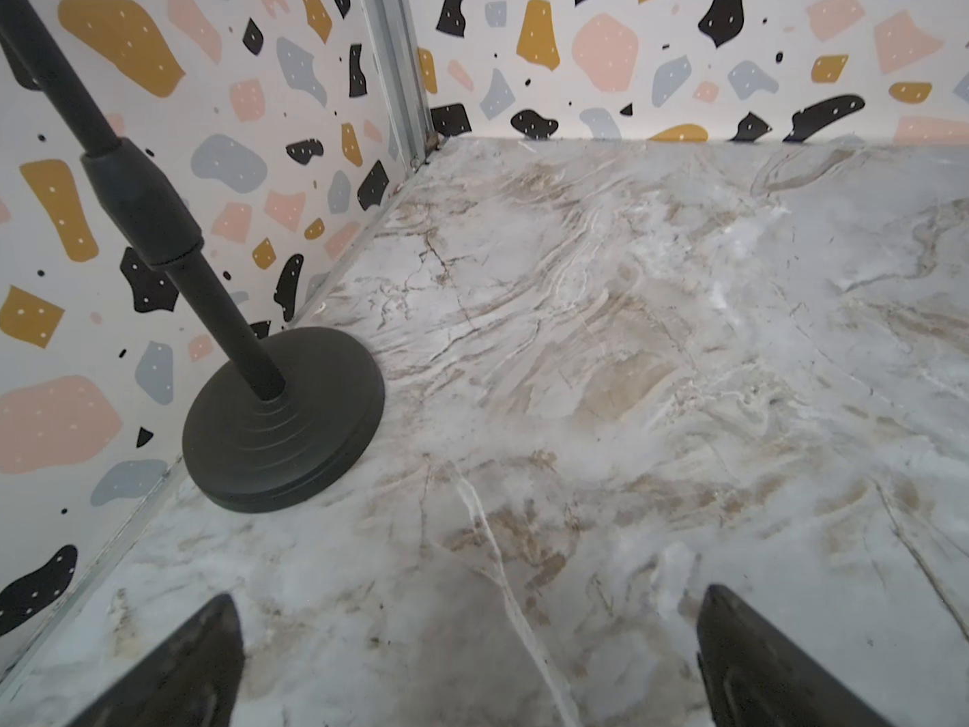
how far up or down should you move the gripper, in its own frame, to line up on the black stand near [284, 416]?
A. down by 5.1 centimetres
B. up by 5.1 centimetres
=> A.
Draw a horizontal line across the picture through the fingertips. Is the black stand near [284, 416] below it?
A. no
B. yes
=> A.
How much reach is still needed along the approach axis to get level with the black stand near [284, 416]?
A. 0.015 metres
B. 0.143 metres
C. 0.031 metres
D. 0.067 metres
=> B.
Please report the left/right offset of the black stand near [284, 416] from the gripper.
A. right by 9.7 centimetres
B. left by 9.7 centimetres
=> B.
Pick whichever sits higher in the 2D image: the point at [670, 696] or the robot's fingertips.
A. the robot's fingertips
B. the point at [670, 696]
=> A.
